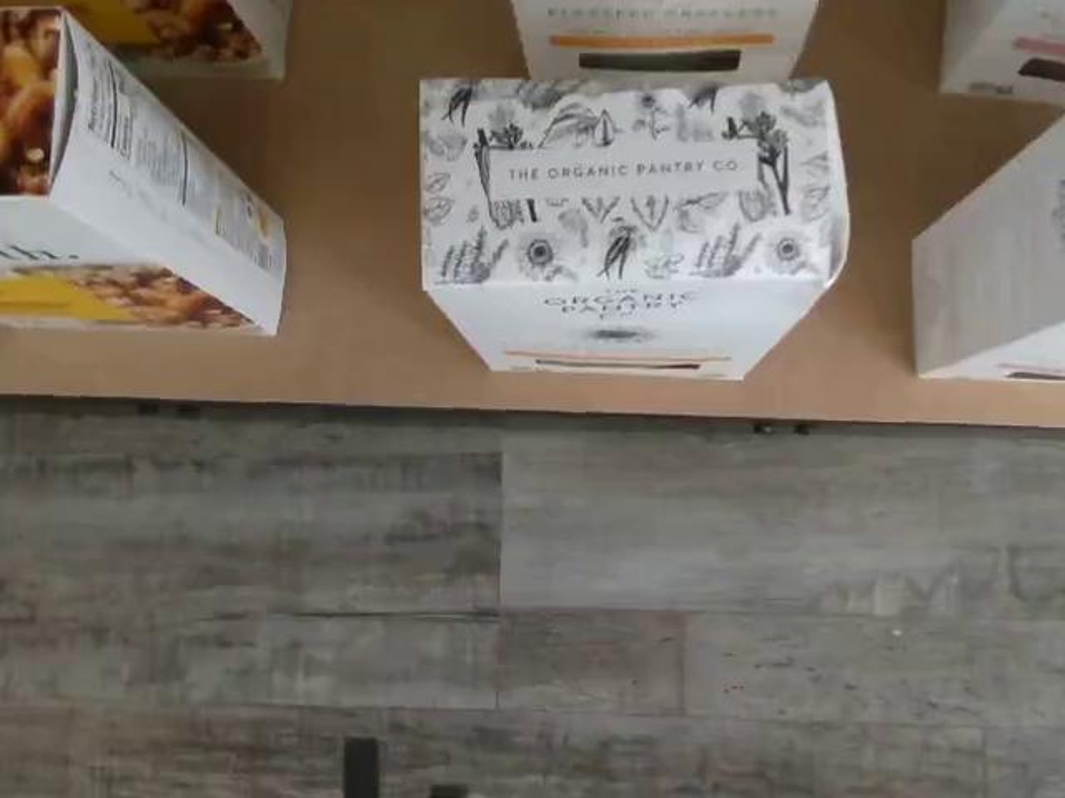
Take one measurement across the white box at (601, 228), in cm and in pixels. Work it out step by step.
Real size ≈ 12.2 cm
Edge pixels: (422, 228), (847, 230)
Size in pixels = √((847 − 422)² + (230 − 228)²) = 425 px
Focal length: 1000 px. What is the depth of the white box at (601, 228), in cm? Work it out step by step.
Depth = focal length × real size / size in pixels = 1000 × 12.2 / 425 = 28.7 cm
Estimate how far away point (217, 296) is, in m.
0.405
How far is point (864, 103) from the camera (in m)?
0.477
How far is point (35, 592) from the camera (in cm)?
55.0
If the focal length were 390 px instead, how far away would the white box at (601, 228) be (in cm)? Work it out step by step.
Depth = focal length × real size / size in pixels = 390 × 12.2 / 425 = 11.2 cm
